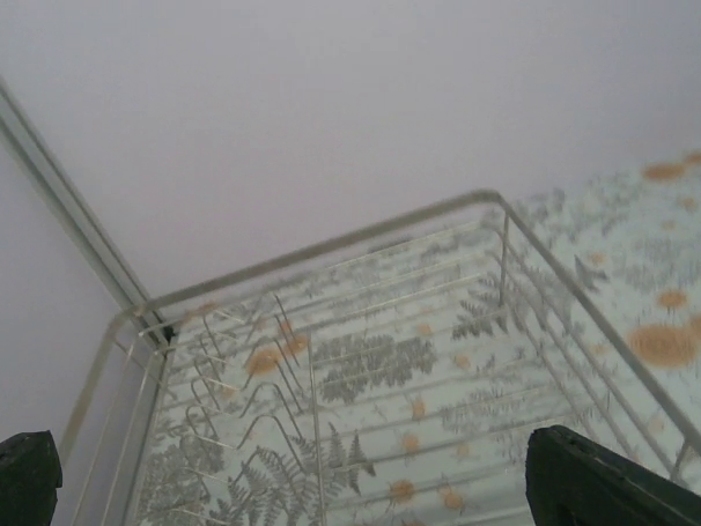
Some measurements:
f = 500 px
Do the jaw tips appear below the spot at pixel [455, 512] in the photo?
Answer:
no
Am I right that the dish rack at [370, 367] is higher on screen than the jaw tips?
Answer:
yes
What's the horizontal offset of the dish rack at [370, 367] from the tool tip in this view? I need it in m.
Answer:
0.083 m to the right
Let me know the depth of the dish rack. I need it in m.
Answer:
0.492 m
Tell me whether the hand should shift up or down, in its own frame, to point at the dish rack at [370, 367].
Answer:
down
